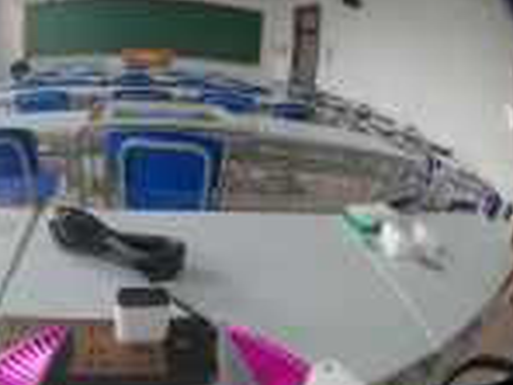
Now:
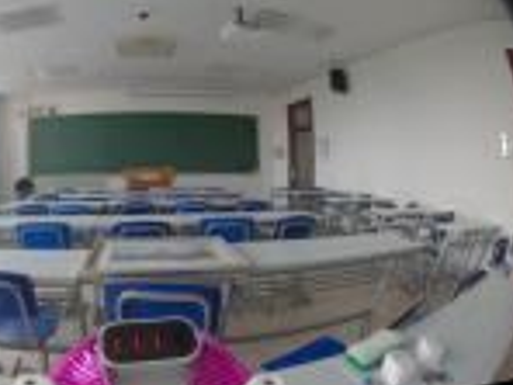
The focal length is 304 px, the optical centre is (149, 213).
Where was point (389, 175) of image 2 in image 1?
[392, 94]
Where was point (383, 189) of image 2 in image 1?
[383, 107]
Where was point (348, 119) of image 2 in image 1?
[356, 32]
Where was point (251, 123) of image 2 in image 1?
[256, 17]
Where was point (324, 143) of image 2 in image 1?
[328, 49]
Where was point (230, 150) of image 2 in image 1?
[233, 40]
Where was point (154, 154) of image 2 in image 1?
[154, 36]
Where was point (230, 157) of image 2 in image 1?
[232, 46]
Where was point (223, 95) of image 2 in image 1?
out of view
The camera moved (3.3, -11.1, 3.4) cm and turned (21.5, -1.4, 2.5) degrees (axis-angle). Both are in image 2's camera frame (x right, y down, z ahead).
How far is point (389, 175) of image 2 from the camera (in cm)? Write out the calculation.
In image 1: (392, 94)
Lens distortion: too large to triangulate
Depth: about 345.3 cm
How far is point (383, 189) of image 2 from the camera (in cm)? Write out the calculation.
In image 1: (383, 107)
Lens distortion: too large to triangulate
Depth: about 363.8 cm
